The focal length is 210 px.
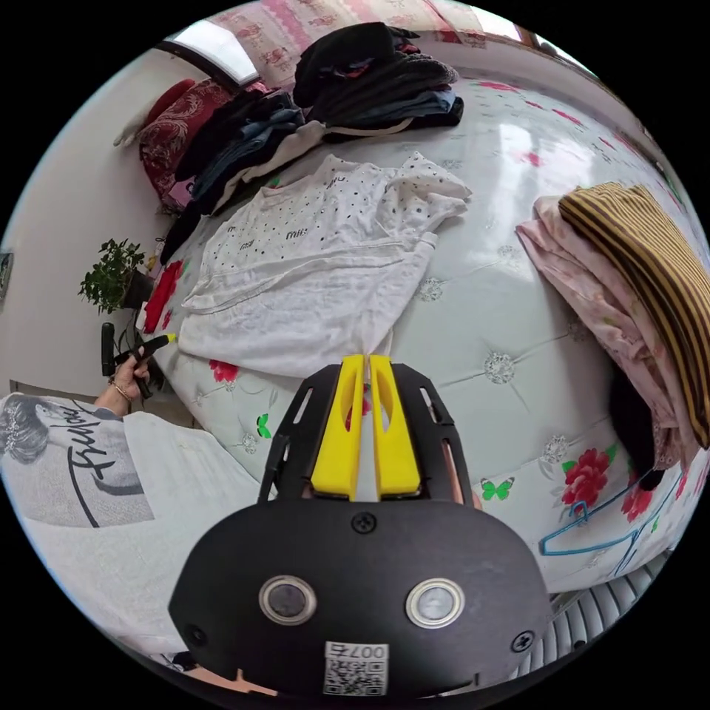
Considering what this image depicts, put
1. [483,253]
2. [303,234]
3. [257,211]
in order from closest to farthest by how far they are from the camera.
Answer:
[483,253]
[303,234]
[257,211]

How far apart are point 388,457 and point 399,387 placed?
0.119ft

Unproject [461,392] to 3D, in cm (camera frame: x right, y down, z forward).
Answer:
(12.4, 3.4, 22.7)

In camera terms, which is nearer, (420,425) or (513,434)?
(420,425)

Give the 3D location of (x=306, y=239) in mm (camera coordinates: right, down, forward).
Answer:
(-101, -249, 368)

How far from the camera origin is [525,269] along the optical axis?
0.21 m

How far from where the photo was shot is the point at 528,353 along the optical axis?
0.20m

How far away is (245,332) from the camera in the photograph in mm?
383

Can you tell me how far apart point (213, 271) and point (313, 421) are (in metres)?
0.62

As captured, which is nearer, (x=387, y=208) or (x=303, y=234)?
(x=387, y=208)

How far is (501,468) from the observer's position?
0.19 meters

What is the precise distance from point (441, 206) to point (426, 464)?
0.35 m

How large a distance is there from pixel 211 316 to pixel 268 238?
241 mm

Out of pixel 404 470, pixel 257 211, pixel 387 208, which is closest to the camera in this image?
pixel 404 470

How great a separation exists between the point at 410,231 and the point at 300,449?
1.045 ft

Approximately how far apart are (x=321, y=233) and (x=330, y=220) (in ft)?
0.12

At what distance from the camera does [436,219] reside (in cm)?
25.4

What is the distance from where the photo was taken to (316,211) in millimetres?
379

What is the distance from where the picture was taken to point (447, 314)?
24.6 cm

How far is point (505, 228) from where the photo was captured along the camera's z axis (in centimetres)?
22.8

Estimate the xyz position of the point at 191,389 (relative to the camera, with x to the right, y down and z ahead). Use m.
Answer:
(-0.442, 0.068, 0.449)

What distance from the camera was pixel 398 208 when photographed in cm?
28.3

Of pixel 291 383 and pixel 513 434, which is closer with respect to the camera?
pixel 513 434
